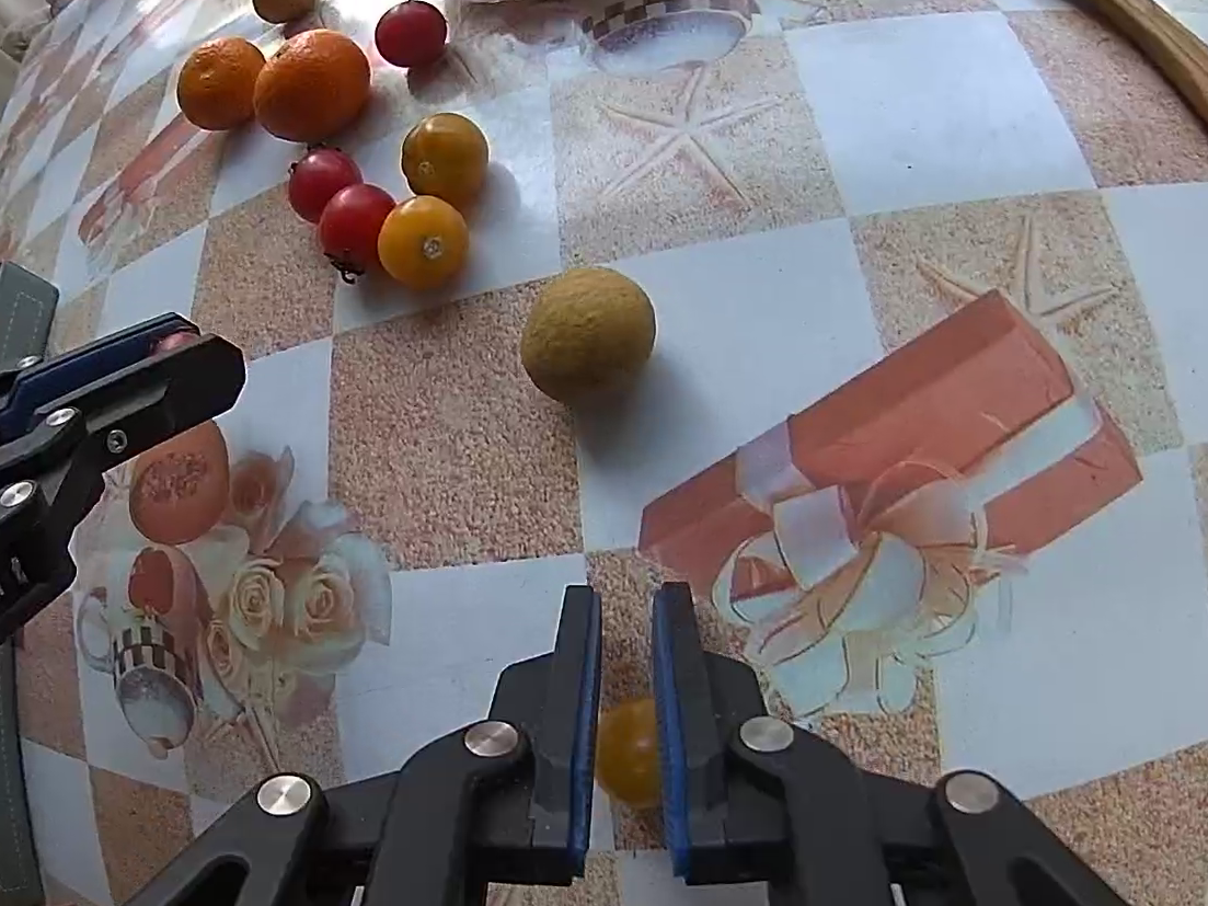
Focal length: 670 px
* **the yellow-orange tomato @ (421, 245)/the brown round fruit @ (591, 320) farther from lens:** the yellow-orange tomato
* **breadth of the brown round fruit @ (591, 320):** 2.4 cm
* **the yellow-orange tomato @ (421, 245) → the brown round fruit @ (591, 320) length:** 5.2 cm
